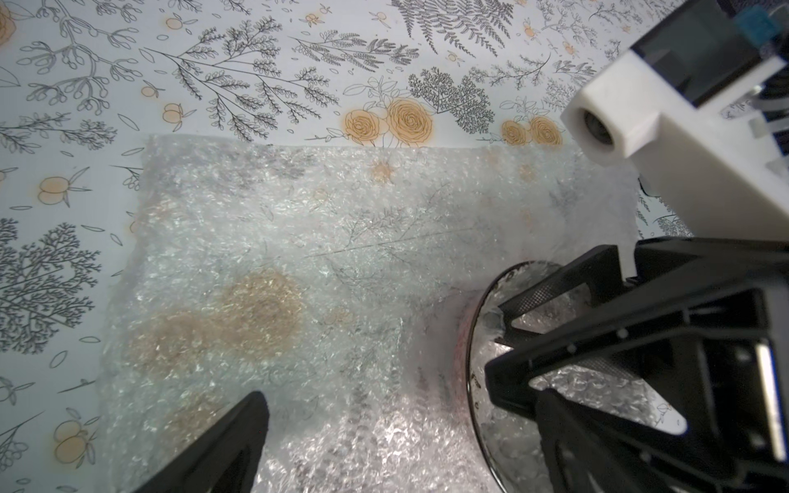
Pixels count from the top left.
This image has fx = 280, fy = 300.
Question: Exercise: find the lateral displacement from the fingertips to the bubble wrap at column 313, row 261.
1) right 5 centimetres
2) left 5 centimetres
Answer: 2)

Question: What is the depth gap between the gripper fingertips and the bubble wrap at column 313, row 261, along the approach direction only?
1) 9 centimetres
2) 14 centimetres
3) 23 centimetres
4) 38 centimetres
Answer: 1)

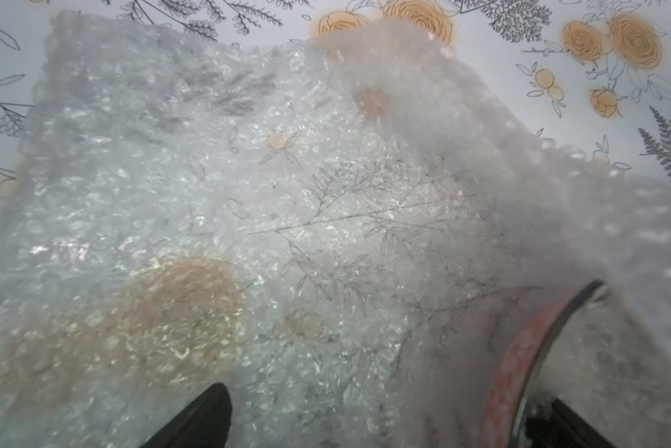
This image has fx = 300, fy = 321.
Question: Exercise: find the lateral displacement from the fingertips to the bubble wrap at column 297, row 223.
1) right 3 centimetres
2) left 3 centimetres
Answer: 2)

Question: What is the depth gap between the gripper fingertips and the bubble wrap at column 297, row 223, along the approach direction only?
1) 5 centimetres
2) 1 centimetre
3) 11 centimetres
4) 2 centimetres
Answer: 1)

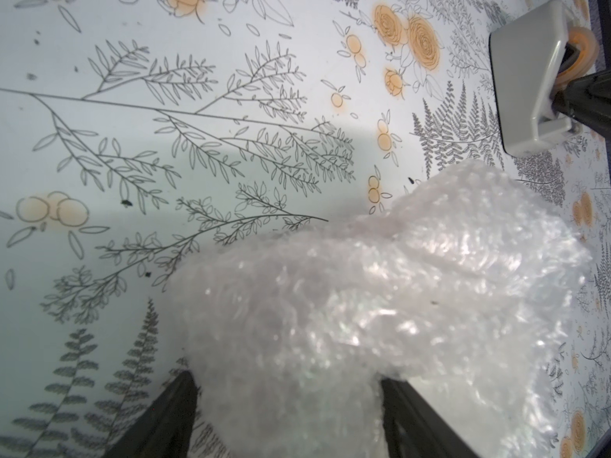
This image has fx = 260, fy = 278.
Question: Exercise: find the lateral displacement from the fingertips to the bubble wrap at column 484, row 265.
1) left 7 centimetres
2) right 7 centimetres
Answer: 2)

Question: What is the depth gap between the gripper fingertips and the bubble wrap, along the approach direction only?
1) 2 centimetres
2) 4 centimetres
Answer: 1)

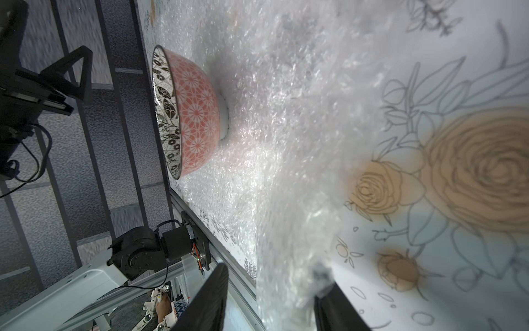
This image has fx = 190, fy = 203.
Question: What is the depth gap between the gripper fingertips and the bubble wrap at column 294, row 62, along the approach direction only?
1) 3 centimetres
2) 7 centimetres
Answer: 2)

